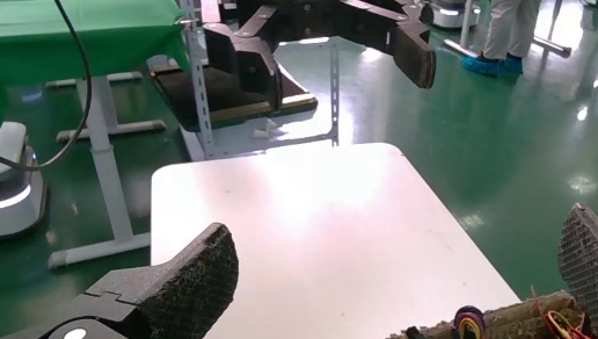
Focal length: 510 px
(1) How far back from the lens is point [169, 190]? I need it in inches. A rough figure will do. Reply in plain English.
Solution: It's 44 in away.
(2) How far back from the lens is point [427, 319]? I need it in inches. A rough figure will do. Reply in plain English.
Solution: It's 31 in away.
(3) How far back from the lens is point [262, 2]? I need it in inches. A rough figure will do. Reply in plain English.
Solution: It's 13 in away.
(4) How far back from the lens is point [183, 80]? I need it in inches. A rough figure will do. Reply in plain English.
Solution: It's 84 in away.
(5) How far back from the lens is point [327, 338]? I need it in inches. A rough figure will do. Reply in plain English.
Solution: It's 30 in away.
(6) How far back from the lens is point [516, 56]? I need it in inches. A rough figure will do. Reply in plain English.
Solution: It's 142 in away.
(7) Estimate depth: point [181, 5]. I need it in inches. A rough figure will do. Reply in plain English.
Solution: 62 in from the camera.
